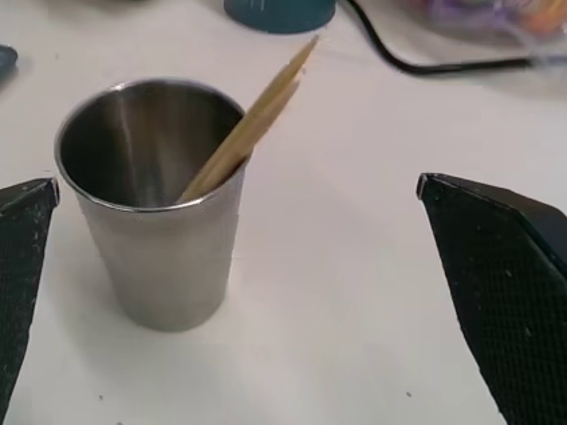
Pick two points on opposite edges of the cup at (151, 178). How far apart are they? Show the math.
Physical span ~ 10.0 cm
Edges: (151, 79), (151, 327)
Span in pixels = 327 - 79 = 248 px
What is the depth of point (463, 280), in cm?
8.9
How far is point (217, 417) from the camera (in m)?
0.192
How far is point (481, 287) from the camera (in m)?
0.083
